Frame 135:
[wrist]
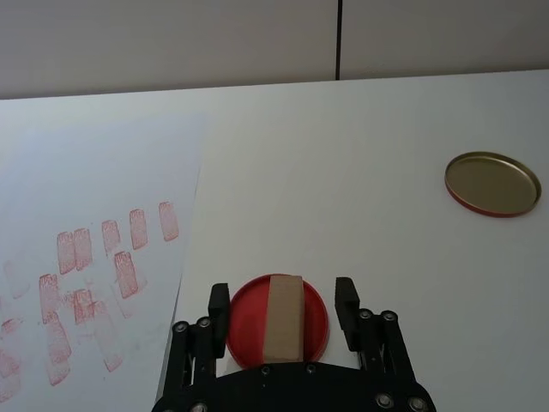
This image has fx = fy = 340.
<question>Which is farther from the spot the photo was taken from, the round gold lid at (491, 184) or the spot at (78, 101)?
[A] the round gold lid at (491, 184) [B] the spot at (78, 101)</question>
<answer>B</answer>
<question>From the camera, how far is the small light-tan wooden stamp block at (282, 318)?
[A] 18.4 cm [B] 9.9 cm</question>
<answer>A</answer>
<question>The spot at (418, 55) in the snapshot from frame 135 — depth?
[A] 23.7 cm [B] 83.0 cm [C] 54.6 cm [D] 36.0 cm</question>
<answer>D</answer>
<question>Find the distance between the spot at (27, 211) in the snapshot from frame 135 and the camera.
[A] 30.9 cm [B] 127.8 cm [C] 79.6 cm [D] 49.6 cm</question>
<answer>A</answer>
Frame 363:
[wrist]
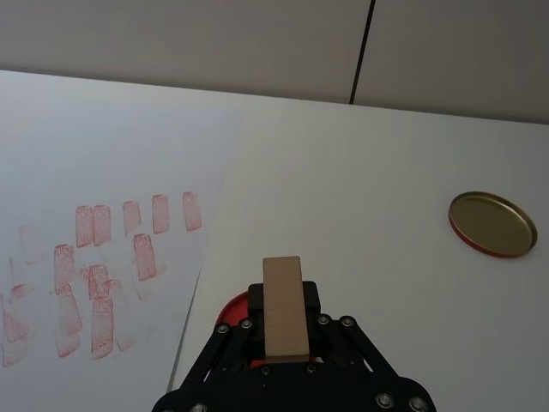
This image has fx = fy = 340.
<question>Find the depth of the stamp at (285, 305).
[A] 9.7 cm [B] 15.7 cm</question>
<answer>B</answer>
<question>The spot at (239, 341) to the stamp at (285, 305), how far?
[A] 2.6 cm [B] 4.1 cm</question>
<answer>A</answer>
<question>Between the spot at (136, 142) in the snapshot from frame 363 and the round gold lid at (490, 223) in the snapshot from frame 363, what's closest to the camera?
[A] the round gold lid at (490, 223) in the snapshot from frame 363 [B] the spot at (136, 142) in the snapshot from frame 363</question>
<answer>A</answer>
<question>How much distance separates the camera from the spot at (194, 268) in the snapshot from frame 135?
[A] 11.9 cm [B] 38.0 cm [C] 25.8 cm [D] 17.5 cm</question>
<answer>C</answer>
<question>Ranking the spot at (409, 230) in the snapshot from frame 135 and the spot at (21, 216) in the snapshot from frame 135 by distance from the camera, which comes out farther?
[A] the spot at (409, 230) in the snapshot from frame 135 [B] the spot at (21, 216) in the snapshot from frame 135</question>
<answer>B</answer>
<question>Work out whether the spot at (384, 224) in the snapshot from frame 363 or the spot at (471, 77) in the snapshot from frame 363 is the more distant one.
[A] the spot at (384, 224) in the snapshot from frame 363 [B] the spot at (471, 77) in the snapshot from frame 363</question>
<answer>B</answer>
